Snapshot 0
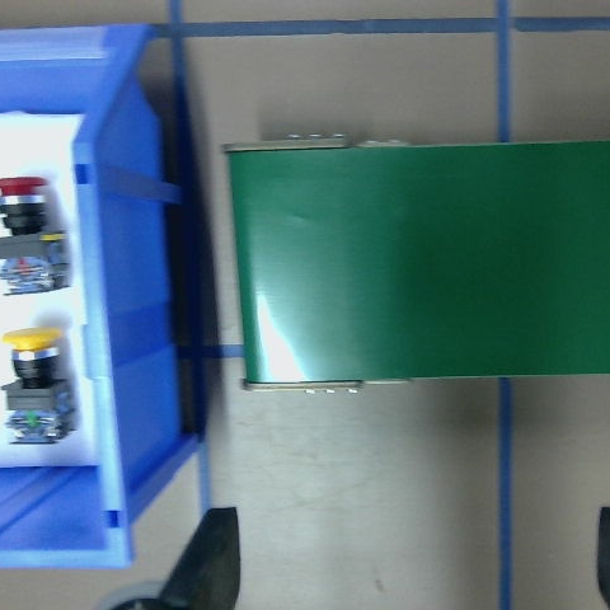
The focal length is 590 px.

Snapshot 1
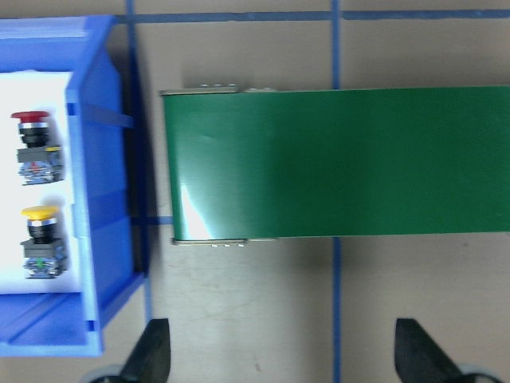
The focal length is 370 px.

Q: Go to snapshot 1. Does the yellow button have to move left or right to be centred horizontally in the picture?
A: right
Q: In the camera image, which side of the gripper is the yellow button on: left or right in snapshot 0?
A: left
